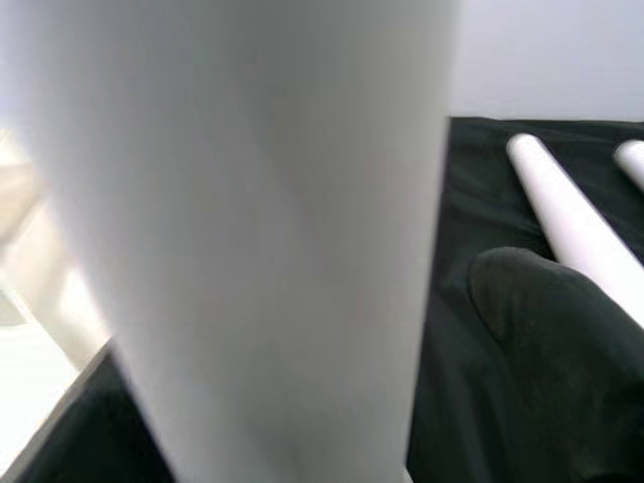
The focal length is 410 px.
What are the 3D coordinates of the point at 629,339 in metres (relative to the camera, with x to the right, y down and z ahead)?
(0.046, 0.015, 0.061)

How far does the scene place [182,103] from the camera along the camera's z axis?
98mm

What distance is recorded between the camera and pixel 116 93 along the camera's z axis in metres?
0.104

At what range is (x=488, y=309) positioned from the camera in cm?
9.3

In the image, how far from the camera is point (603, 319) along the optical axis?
0.209 feet

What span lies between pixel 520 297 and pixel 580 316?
0.011 m

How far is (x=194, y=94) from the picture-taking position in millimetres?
99

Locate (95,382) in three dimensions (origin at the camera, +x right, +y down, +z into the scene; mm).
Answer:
(-39, 25, 69)

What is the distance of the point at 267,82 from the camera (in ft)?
0.343

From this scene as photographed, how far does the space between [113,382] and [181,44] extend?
8.2cm

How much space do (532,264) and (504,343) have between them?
0.020 m

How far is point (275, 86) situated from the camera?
105 mm

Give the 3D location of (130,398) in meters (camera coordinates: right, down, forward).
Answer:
(-0.032, 0.027, 0.067)

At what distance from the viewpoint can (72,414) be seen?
0.061 m

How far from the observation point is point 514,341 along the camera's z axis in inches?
3.48
